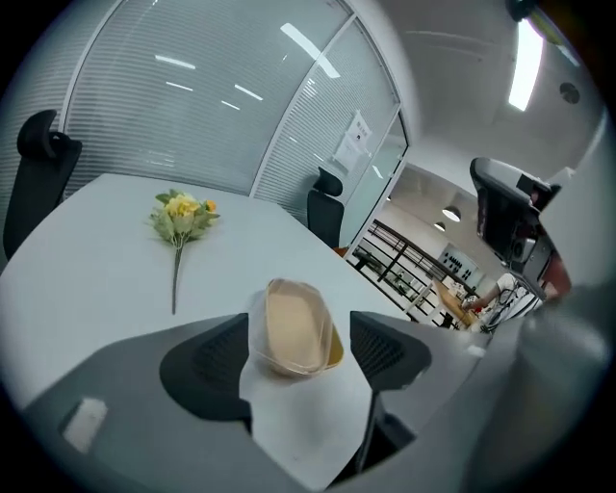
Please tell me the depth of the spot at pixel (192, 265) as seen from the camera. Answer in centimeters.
24.8 cm

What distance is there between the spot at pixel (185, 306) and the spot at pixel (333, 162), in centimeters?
129.9 cm

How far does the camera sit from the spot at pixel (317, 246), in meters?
0.639 m

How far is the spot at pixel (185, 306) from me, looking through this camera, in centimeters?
17.5 cm

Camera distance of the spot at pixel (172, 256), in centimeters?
23.3 cm

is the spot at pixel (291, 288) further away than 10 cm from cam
yes

